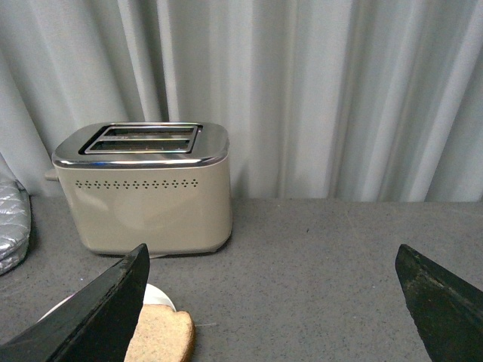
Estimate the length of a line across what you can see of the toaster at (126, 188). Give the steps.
Real size ≈ 23.6 cm
Endpoints: (63, 190), (229, 187)
Size in pixels = sqrt((229 - 63)^2 + (190 - 187)^2) = 166 px
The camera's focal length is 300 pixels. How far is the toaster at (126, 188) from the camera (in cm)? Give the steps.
Distance = focal length * real size / size in pixels = 300 * 23.6 / 166 = 42.7 cm
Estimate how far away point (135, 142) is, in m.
0.447
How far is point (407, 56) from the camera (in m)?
0.494
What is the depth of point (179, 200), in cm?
42.5
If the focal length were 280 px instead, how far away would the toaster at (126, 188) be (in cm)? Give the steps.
Distance = focal length * real size / size in pixels = 280 * 23.6 / 166 = 39.8 cm
